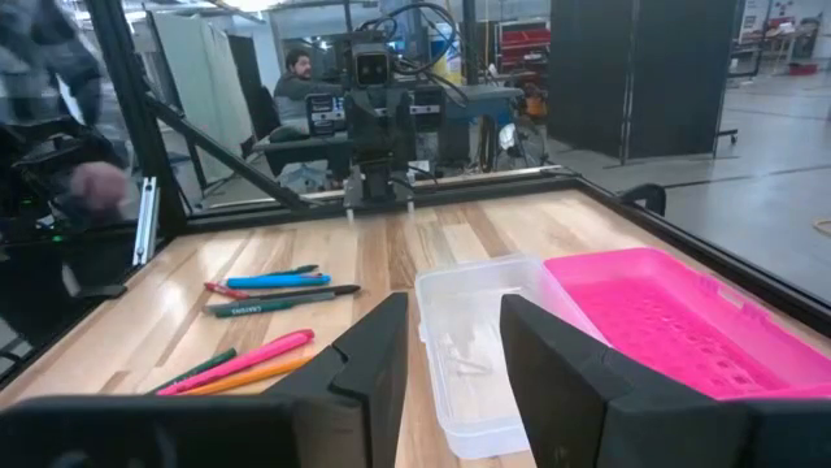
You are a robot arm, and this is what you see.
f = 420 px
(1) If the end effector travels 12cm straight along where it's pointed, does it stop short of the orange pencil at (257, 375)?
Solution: Yes
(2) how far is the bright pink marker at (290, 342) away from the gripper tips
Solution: 328mm from the fingertips.
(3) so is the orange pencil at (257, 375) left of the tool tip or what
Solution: Yes
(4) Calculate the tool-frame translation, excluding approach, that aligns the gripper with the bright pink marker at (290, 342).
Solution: You'd move 131mm to the left and 179mm down.
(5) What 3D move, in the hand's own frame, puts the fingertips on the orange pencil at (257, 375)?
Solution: It's 149mm to the left, 185mm down and 204mm forward.
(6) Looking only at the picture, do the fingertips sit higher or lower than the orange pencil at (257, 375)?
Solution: The fingertips are higher in the picture.
